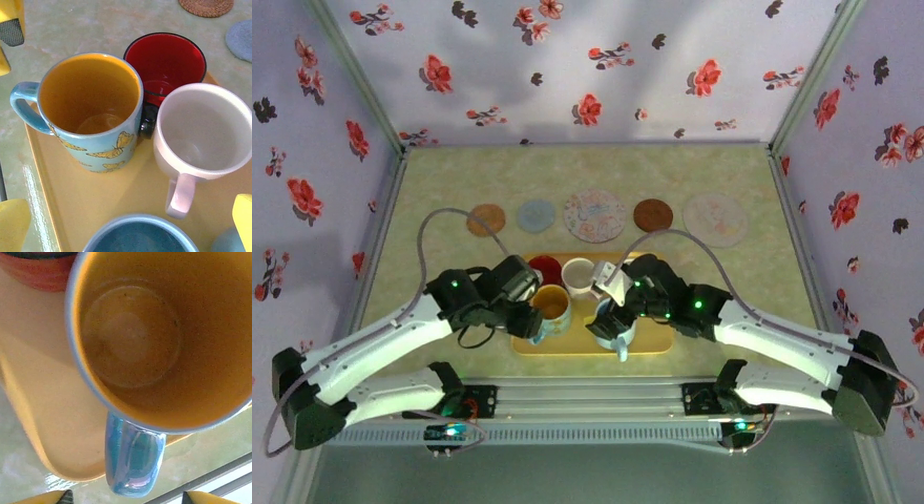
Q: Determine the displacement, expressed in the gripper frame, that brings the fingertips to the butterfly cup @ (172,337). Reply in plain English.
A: Should be 3.4 cm right, 1.1 cm up and 14.0 cm forward.
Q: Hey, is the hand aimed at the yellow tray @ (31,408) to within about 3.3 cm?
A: No
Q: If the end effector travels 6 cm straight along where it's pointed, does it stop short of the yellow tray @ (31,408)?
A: Yes
